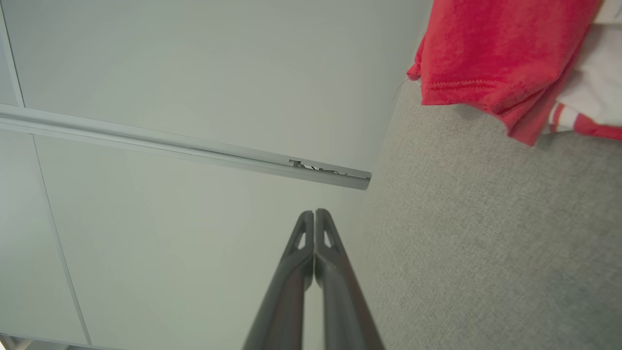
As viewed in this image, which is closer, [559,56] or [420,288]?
[559,56]

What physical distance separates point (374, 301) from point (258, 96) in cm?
56.6

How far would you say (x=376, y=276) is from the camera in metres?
0.301

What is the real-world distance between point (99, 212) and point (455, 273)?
0.970 meters

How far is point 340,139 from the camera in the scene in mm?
696

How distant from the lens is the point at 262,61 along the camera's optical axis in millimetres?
605

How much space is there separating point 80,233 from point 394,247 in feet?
3.282

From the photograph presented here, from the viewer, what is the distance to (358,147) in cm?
70.6

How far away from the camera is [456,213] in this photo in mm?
193

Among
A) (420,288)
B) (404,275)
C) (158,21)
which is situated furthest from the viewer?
(158,21)

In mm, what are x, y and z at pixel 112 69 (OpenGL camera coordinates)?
(-505, 320, -594)

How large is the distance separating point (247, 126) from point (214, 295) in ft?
2.143

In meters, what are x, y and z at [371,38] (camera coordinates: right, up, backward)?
(0.154, 0.390, -0.593)

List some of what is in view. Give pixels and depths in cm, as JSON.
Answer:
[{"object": "garment", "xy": [490, 54], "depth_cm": 15.0}]

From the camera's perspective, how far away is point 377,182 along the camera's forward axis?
376mm

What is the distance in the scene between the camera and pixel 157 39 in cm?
57.4

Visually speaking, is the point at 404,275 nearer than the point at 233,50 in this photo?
Yes

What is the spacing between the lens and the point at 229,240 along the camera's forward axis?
0.819 metres
